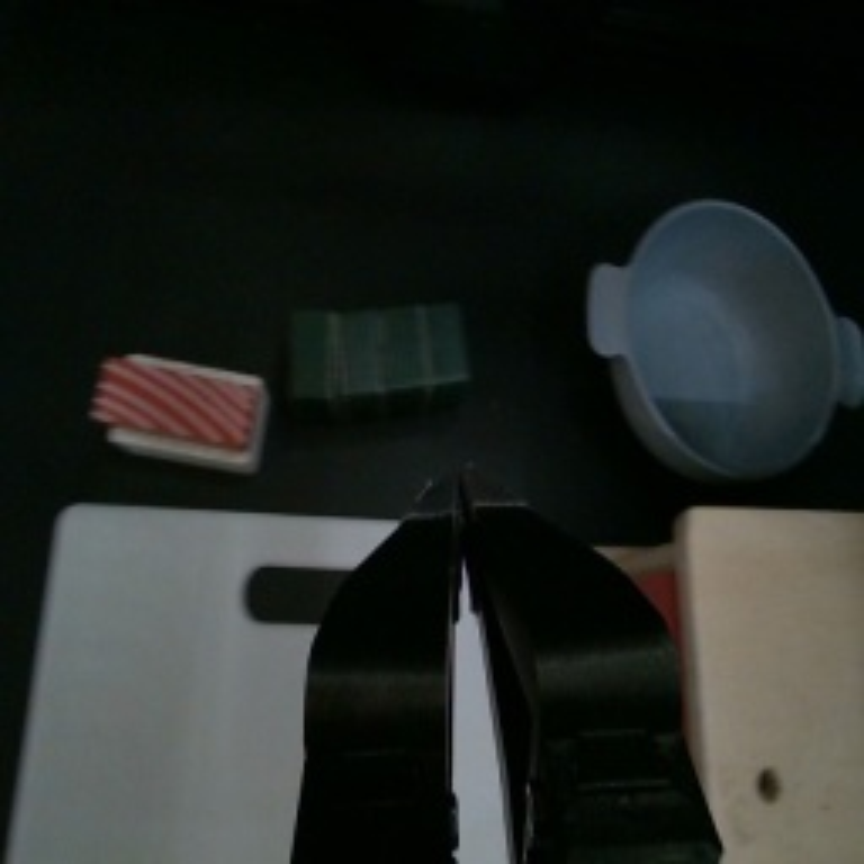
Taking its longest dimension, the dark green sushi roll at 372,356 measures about 9.6 cm.
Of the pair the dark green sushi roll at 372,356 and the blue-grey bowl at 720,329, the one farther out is the blue-grey bowl.
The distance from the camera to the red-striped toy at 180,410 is 28.1 cm.
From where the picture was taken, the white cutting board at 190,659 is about 27.6 cm away.
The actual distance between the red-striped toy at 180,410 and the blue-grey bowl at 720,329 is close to 32.9 cm.
